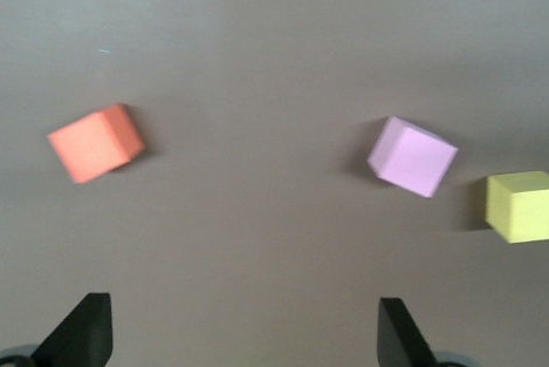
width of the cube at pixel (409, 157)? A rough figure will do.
8 cm.

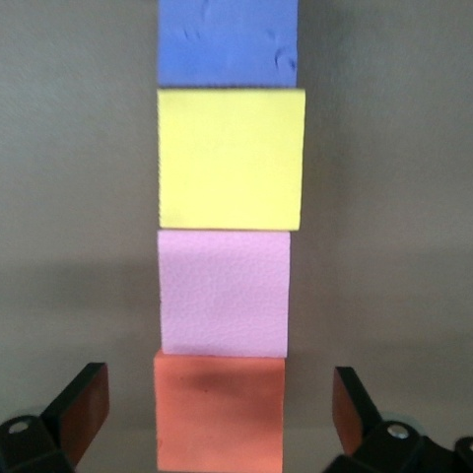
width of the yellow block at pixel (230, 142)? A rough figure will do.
6 cm.

